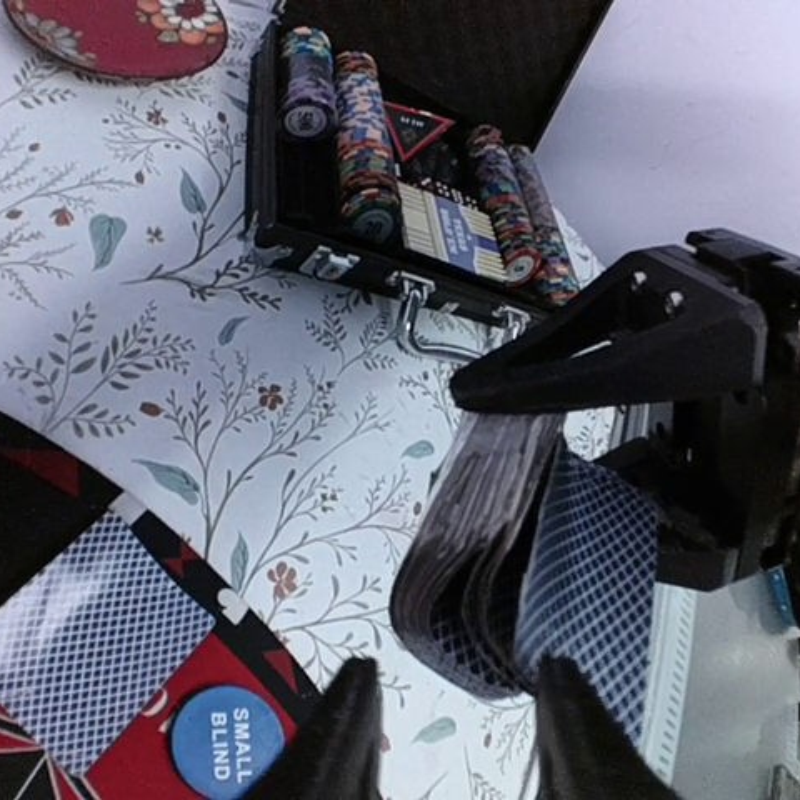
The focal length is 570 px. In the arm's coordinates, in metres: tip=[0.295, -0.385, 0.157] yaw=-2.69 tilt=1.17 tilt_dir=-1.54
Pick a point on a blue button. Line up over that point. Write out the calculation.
Blue button: at (225, 737)
Where the gripper would land: (194, 674)
Offset right in the picture ~ 0.013 m
Offset up in the picture ~ -0.023 m
Picture right, in the arm's axes = (cos(yaw), sin(yaw)) = (cos(-2.69), sin(-2.69)) = (-0.900, -0.436)
Picture up, in the arm's axes = (-sin(yaw), cos(yaw)) = (0.436, -0.900)
Move = offset right * picture right + offset up * picture up = 0.013 * (-0.900, -0.436) + (-0.023) * (0.436, -0.900) = (-0.022, 0.015) m
Target = tip + move = (0.295, -0.385) + (-0.022, 0.015) = (0.273, -0.370) m
Length of the move = sqrt((-0.022)**2 + 0.015**2) = 0.027 m
Already lined up (within 0.02 m)? 0.027 >= 0.02, so no
